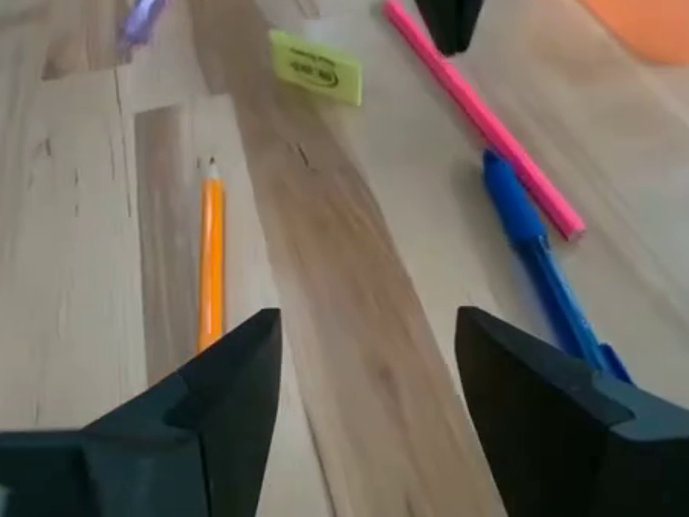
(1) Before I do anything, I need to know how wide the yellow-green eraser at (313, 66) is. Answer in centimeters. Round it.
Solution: approximately 2 centimeters
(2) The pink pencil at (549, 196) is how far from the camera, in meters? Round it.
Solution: approximately 0.18 meters
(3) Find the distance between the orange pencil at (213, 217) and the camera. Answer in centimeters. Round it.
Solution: approximately 18 centimeters
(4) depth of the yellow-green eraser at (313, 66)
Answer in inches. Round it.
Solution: approximately 8 inches
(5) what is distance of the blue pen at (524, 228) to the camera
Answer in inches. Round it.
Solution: approximately 7 inches
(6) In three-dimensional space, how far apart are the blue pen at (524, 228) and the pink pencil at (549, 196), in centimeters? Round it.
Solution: approximately 2 centimeters
